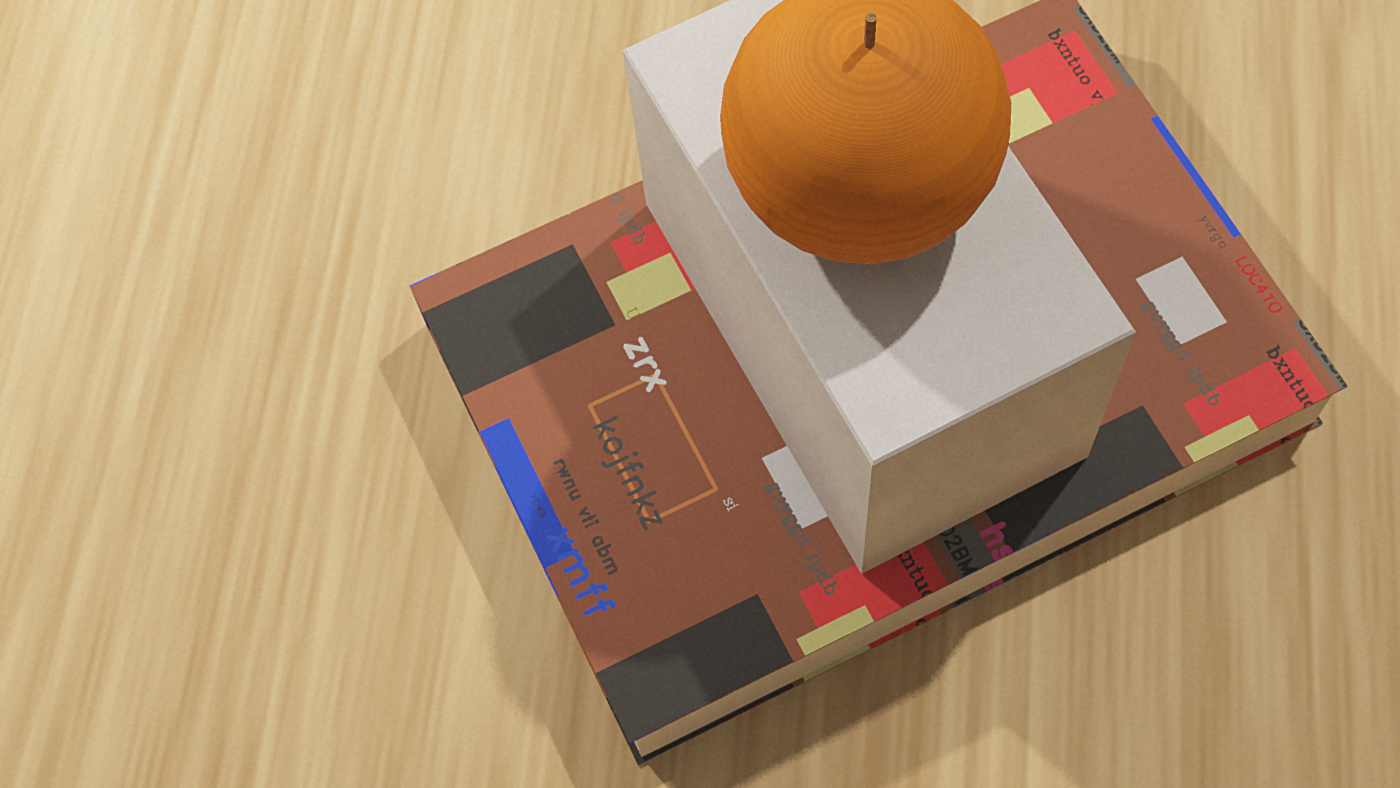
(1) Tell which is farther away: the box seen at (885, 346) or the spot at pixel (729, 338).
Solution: It's the spot at pixel (729, 338).
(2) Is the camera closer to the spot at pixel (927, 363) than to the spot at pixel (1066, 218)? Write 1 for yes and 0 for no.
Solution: 1
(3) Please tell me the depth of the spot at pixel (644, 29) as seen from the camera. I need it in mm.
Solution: Approximately 631 mm.
